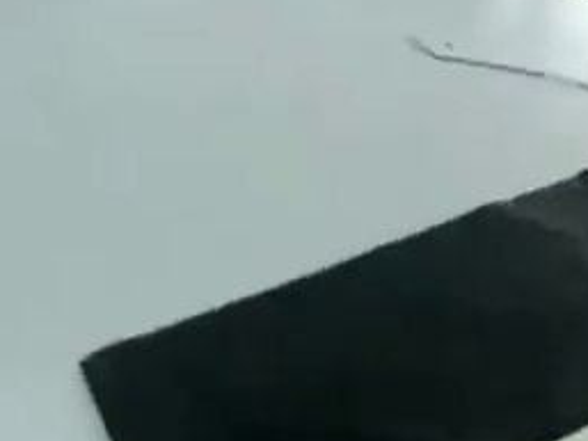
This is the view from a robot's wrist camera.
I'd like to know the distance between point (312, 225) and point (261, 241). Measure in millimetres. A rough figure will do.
about 26 mm

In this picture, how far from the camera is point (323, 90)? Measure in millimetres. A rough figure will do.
about 331 mm

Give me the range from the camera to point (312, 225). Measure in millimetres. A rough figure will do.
about 227 mm

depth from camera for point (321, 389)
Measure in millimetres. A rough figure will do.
about 160 mm

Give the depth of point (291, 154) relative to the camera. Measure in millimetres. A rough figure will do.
about 269 mm

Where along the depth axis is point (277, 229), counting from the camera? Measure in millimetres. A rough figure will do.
about 222 mm

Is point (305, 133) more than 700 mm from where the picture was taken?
nope

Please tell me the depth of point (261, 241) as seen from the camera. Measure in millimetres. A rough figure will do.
about 216 mm

